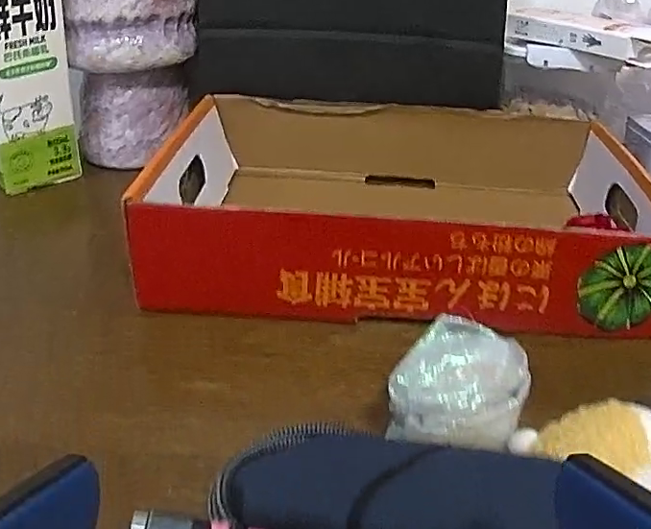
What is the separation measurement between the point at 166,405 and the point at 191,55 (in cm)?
35.6

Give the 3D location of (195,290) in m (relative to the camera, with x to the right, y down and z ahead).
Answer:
(-0.075, 0.015, 0.409)

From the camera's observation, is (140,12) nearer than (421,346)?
No

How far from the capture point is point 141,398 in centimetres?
35.0

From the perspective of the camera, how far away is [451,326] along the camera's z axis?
31.5 cm

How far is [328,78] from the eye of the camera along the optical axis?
0.585 meters

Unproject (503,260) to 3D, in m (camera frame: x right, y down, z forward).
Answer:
(0.097, -0.002, 0.384)

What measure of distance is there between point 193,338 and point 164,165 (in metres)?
0.120

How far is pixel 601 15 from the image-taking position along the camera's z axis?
25.33 inches

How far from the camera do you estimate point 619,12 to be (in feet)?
2.083

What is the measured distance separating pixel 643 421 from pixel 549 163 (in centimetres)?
36.5

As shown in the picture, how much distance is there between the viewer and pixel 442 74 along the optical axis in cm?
58.0

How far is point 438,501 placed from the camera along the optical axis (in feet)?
0.684

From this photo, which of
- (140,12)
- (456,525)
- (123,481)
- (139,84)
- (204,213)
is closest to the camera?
(456,525)

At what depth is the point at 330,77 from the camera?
1.918 feet

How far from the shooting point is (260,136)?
59.6 cm

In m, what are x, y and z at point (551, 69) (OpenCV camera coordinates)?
(0.195, -0.169, 0.584)

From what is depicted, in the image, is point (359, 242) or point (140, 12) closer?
point (359, 242)

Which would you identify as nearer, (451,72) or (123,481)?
(123,481)

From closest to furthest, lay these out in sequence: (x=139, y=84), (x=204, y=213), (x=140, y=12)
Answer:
(x=204, y=213)
(x=140, y=12)
(x=139, y=84)

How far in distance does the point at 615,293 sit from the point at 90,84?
18.35 inches

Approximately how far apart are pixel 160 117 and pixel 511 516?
20.05 inches

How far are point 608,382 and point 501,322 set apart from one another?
7.2cm
